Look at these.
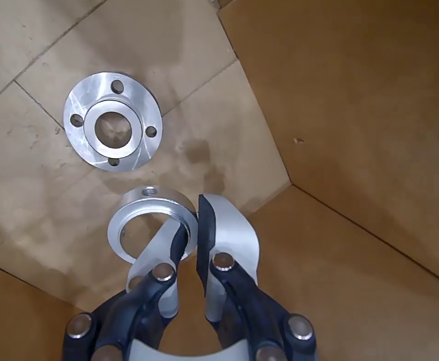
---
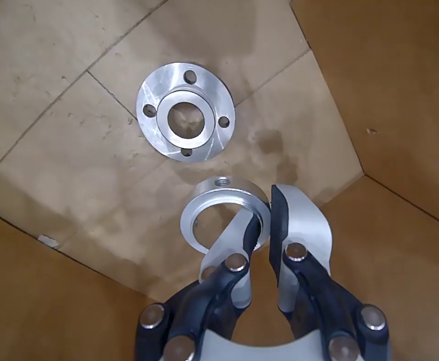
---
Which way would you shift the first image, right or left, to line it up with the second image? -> Right
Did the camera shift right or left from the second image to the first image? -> Right
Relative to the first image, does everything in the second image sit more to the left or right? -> Right
